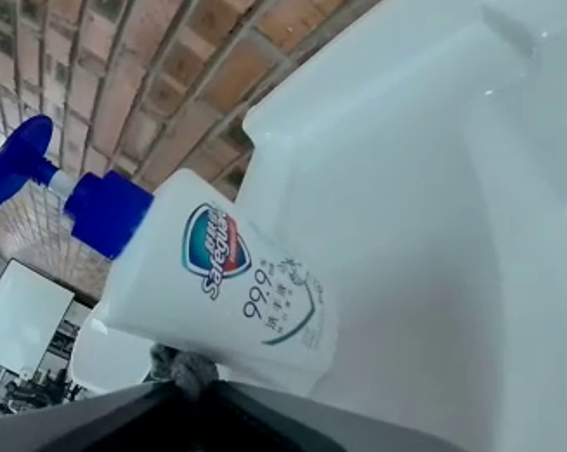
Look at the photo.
If you measured from the camera, would the point at (26, 309) or the point at (359, 153) be closer?
The point at (359, 153) is the nearer one.
Depth of the point at (130, 168) from the viewer?
Estimated at 46.7cm.
Guess how far the point at (103, 409) is from the lens.
5.5cm.
What's the range from the camera to the point at (208, 227)?
It's 10.4cm away.
What's the camera depth reading for the point at (151, 284)?
It's 8.7cm away.
Does the point at (111, 231) fall at a range of less than 5cm from the camera?
no
